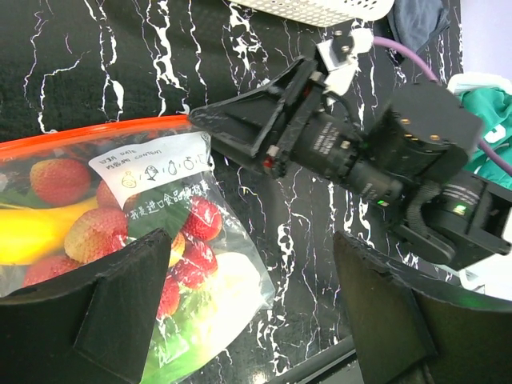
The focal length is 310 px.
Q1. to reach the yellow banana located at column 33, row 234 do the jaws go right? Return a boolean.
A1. false

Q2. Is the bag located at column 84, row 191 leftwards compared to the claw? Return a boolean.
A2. true

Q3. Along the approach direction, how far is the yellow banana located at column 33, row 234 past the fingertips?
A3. 1.0 inches in the pointing direction.

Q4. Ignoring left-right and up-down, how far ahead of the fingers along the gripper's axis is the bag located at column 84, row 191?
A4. 2.4 inches.

